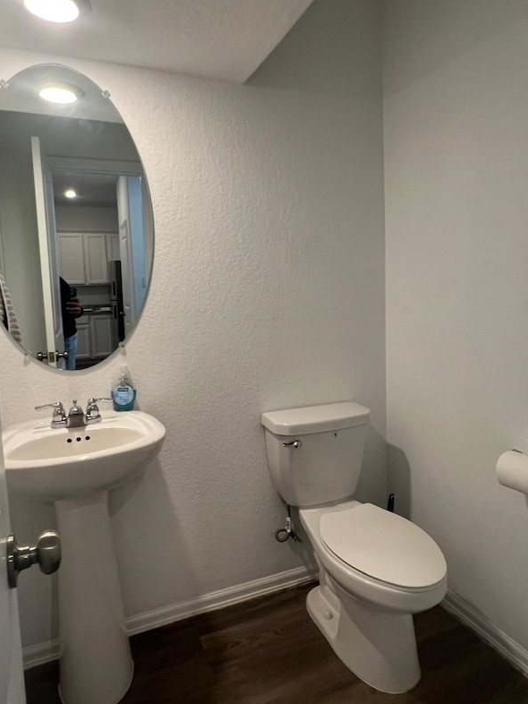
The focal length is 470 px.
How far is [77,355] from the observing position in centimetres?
167

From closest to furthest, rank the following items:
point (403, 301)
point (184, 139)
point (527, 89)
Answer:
point (527, 89) < point (184, 139) < point (403, 301)

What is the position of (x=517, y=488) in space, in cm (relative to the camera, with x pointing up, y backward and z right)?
(-42, -145, 78)

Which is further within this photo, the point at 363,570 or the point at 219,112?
the point at 219,112

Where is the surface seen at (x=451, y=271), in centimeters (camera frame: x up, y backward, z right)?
(30, -177, 70)

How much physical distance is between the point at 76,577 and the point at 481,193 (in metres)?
1.82

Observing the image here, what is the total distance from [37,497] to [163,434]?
38 cm

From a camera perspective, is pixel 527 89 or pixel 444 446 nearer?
pixel 527 89

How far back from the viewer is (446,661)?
1.64 meters

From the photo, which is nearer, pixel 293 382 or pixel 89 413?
pixel 89 413

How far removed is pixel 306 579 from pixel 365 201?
1.67 metres

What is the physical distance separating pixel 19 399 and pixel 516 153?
70.6 inches

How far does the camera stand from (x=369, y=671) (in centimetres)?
156

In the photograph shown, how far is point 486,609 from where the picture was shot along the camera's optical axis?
5.69ft

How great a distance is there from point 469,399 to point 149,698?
1472 mm

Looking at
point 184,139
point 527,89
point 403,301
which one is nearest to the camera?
point 527,89

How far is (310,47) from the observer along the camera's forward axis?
1.88 metres

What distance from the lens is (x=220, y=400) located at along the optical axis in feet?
6.16

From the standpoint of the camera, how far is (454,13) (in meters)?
1.66

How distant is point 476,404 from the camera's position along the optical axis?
171 cm

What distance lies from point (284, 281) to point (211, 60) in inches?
32.1

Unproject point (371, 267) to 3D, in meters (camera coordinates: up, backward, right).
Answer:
(0.38, -2.10, 0.48)

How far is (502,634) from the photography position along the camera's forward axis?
1.67m
